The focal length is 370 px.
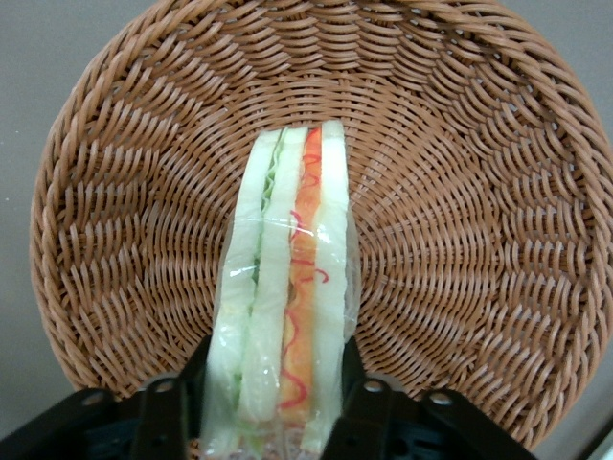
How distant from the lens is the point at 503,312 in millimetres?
218

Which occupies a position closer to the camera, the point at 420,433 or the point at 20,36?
the point at 420,433

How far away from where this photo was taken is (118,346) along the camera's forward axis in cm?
21.5

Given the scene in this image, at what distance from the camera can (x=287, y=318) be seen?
134 millimetres

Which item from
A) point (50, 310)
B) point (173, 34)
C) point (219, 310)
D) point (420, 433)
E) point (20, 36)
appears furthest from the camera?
point (20, 36)

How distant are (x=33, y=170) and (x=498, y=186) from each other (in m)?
0.285

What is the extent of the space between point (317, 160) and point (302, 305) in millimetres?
67

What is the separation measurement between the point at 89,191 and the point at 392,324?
188 millimetres

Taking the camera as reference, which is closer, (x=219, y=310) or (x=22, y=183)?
(x=219, y=310)

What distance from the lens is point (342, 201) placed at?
0.156 m

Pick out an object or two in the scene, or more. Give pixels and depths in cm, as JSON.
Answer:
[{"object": "basket", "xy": [479, 239], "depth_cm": 21.5}, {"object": "sandwich", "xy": [287, 287], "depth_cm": 13.9}]

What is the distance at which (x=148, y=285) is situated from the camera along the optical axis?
234mm

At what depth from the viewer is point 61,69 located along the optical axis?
0.734 ft

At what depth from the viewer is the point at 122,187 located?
0.681 ft

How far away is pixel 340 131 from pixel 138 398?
140 millimetres

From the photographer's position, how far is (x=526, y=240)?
0.204 metres

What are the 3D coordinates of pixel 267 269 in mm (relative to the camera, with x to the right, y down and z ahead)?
(-16, 13, 142)

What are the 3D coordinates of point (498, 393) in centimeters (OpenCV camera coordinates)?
(10.6, 8.8, 20.6)
